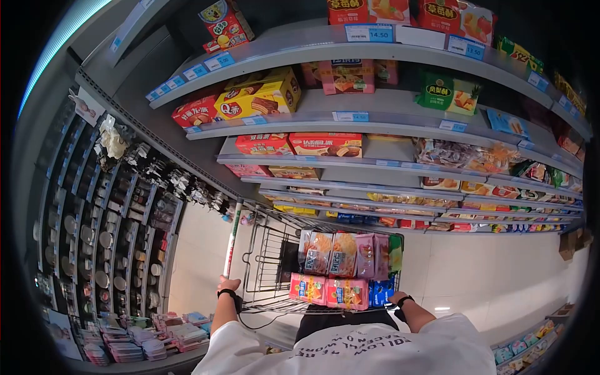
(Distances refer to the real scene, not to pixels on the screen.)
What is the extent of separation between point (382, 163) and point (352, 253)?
0.462 meters

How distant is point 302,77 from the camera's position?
545 mm

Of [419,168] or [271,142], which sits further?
[271,142]

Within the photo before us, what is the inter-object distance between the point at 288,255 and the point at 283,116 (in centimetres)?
72.8

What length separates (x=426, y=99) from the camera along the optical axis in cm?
40.3

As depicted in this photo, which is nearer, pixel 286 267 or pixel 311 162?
pixel 311 162

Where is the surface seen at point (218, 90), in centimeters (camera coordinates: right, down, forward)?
(-28.6, -32.1, 53.4)

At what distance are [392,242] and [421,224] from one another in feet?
2.163

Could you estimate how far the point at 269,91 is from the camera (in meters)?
0.447

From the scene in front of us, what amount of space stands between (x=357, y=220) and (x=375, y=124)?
1.030m

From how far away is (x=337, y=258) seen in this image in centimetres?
87.6

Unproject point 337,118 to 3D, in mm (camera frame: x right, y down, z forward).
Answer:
(86, -176, 472)

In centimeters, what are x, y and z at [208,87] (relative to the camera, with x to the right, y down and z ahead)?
(-32.2, -33.0, 52.0)

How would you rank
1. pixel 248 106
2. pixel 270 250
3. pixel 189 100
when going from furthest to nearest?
1. pixel 270 250
2. pixel 189 100
3. pixel 248 106

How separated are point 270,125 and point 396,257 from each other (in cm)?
74.3

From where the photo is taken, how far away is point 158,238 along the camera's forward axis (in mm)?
1907

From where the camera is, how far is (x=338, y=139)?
60.3 centimetres

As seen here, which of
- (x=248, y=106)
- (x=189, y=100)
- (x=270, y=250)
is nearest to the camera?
(x=248, y=106)

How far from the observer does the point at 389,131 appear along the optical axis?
448 mm

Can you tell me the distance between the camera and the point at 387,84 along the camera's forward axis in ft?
1.592

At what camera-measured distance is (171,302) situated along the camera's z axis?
5.994ft

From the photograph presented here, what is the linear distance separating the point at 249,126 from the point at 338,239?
0.679 meters
